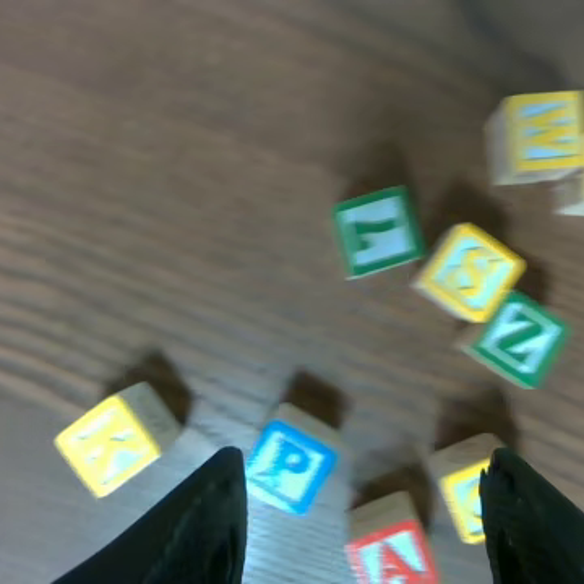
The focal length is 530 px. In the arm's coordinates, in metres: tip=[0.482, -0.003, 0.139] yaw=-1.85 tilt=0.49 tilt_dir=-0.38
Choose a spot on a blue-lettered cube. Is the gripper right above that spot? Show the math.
Blue-lettered cube: at (294, 456)
Spot straight below the gripper: (341, 377)
Offset right in the picture ≈ -0.018 m
Offset up in the picture ≈ -0.027 m
Picture right, in the arm's axes = (cos(yaw), sin(yaw)) = (cos(-1.85), sin(-1.85)) = (-0.276, -0.961)
Picture up, in the arm's axes = (-sin(yaw), cos(yaw)) = (0.961, -0.276)
Move = offset right · picture right + offset up · picture up = -0.018 · (-0.276, -0.961) + (-0.027) · (0.961, -0.276) = (-0.021, 0.025) m
New position = tip + move = (0.482, -0.003) + (-0.021, 0.025) = (0.461, 0.022) m
Distance to move = √((-0.021)² + 0.025²) = 0.033 m
Lined up (within 0.02 m)? 0.033 ≥ 0.02, so no
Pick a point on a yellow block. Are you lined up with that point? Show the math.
Yellow block: at (545, 115)
Spot straight below the gripper: (341, 377)
Offset right in the picture ≈ 0.079 m
Offset up in the picture ≈ 0.108 m
Picture right, in the arm's axes = (cos(yaw), sin(yaw)) = (cos(-1.85), sin(-1.85)) = (-0.276, -0.961)
Picture up, in the arm's axes = (-sin(yaw), cos(yaw)) = (0.961, -0.276)
Move = offset right · picture right + offset up · picture up = 0.079 · (-0.276, -0.961) + 0.108 · (0.961, -0.276) = (0.082, -0.106) m
New position = tip + move = (0.482, -0.003) + (0.082, -0.106) = (0.564, -0.109) m
Distance to move = √(0.082² + (-0.106)²) = 0.134 m
Lined up (within 0.02 m)? 0.134 ≥ 0.02, so no
